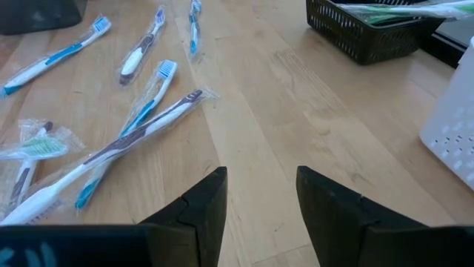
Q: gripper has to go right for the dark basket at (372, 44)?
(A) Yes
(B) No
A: (A) Yes
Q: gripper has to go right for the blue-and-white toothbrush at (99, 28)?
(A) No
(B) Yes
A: (A) No
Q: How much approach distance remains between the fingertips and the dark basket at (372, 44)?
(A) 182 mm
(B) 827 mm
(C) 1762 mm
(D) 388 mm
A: (A) 182 mm
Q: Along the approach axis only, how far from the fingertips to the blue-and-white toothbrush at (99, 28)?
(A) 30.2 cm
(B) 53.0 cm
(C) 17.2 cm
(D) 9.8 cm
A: (A) 30.2 cm
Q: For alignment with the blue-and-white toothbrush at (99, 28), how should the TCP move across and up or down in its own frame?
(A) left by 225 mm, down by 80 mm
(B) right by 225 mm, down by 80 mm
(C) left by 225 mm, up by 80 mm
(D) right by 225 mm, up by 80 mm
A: (C) left by 225 mm, up by 80 mm
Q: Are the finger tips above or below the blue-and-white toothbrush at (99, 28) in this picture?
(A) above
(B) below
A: (B) below
